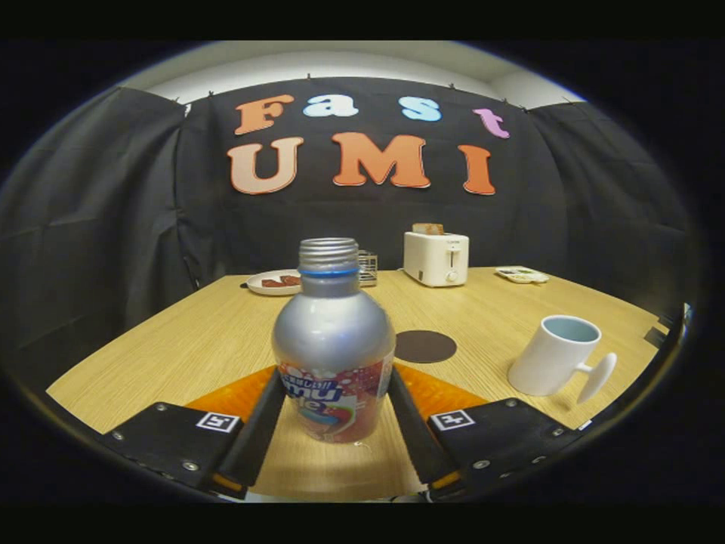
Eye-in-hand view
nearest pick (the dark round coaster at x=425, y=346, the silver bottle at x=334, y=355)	silver bottle
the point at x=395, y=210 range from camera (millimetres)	757
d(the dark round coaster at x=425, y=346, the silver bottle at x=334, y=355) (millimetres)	207
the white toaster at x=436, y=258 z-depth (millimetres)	553
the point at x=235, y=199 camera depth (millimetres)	714
